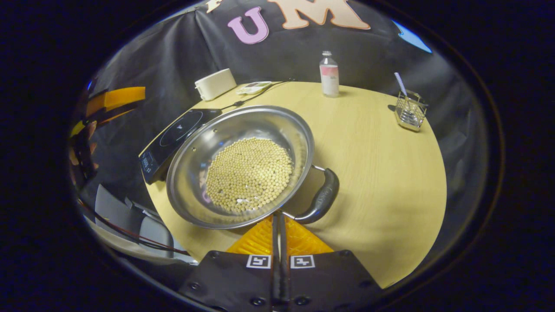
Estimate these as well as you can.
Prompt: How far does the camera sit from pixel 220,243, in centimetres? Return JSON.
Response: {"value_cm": 18.0}

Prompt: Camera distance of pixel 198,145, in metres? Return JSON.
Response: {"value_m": 0.273}

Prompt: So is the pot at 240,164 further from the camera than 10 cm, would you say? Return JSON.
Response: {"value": true}

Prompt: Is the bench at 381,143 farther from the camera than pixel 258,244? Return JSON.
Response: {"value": true}

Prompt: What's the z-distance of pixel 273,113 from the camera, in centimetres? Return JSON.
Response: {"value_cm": 25.3}

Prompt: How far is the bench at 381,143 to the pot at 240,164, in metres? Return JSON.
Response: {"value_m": 0.314}

